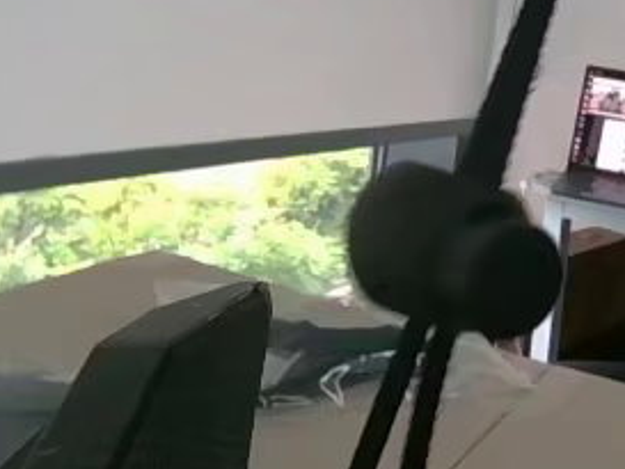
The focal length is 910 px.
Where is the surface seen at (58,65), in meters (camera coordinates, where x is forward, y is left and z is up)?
(0.820, 0.213, 0.145)

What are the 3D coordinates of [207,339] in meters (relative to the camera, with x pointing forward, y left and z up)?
(0.085, 0.009, -0.010)

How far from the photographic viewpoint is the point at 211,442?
0.085 meters

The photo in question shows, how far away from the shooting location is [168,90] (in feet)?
3.014

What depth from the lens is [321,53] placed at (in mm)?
1092

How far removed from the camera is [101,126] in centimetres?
86.6

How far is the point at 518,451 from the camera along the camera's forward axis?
0.486m

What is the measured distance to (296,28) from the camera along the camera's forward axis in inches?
41.26

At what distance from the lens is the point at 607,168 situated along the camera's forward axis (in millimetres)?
1493

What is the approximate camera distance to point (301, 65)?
1070 mm

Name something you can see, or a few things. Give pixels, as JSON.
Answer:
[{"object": "round black cord lock", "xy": [454, 252]}, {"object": "thin black drawstring cord", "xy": [534, 30]}]
